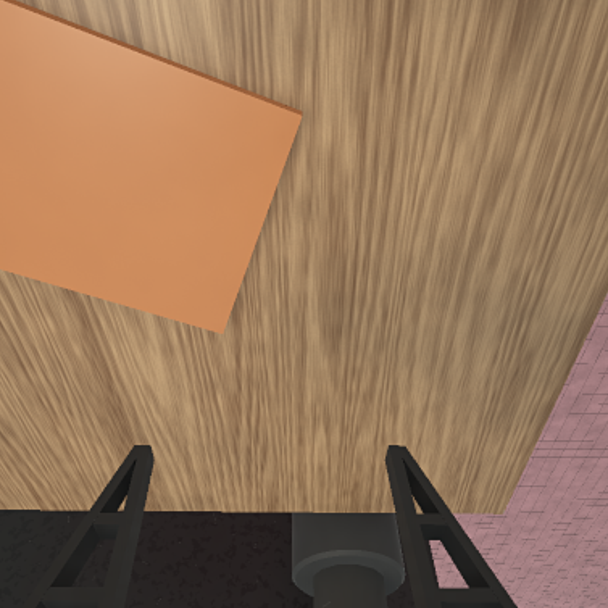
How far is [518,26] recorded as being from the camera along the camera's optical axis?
0.578 feet

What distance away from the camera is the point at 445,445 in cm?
30.3

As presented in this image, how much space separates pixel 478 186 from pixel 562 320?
0.288 feet

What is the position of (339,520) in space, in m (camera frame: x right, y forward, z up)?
(0.027, 0.367, -0.169)

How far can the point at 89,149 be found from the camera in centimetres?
18.8

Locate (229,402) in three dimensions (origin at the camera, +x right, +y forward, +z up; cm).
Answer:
(-4.4, 27.9, -5.8)

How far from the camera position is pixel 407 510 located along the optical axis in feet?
0.38

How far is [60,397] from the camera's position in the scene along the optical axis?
0.28 meters

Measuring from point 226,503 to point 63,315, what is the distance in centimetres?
18.6

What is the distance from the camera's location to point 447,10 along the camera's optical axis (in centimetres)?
17.3

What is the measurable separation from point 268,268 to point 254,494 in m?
0.19

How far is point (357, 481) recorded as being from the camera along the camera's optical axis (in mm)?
325

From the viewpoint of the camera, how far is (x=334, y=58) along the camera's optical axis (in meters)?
0.18

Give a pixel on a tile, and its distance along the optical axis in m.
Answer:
[126, 168], 0.193 m
